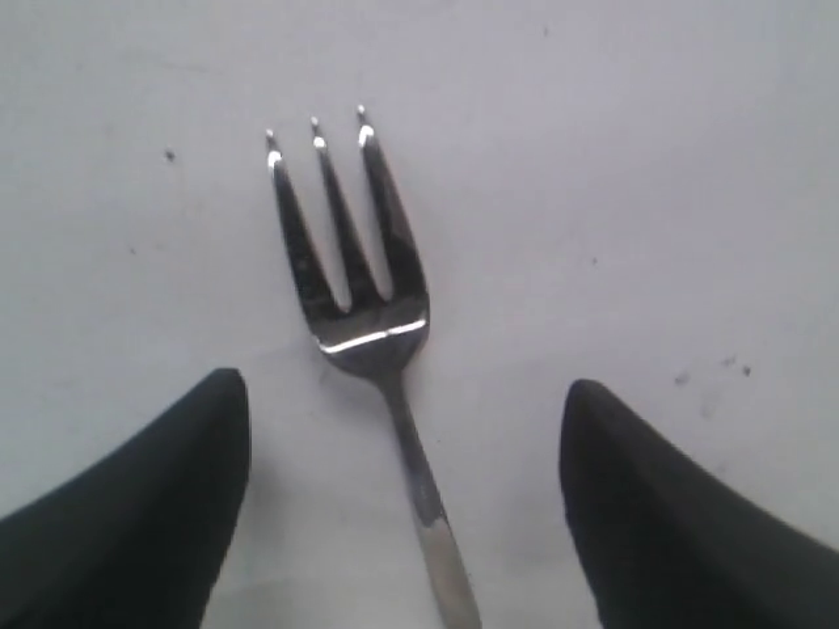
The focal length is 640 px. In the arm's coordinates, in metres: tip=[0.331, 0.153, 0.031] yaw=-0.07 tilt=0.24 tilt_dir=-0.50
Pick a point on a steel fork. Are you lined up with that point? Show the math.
Steel fork: pixel (355, 290)
Spot straight below the gripper: (390, 384)
Gap right in the picture ~ -0.007 m
Gap up in the picture ~ 0.022 m
Picture right, in the arm's axes = (cos(yaw), sin(yaw)) = (cos(-0.07), sin(-0.07)) = (0.998, -0.070)
Picture up, in the arm's axes = (-sin(yaw), cos(yaw)) = (0.070, 0.998)
Move = gap right * picture right + gap up * picture up = -0.007 * (0.998, -0.070) + 0.022 * (0.070, 0.998) = (-0.005, 0.022) m
Target = tip + move = (0.331, 0.153) + (-0.005, 0.022) = (0.326, 0.175) m
Length of the move = sqrt((-0.005)**2 + 0.022**2) = 0.023 m
Lined up (within 0.02 m)? 0.023 >= 0.02, so no
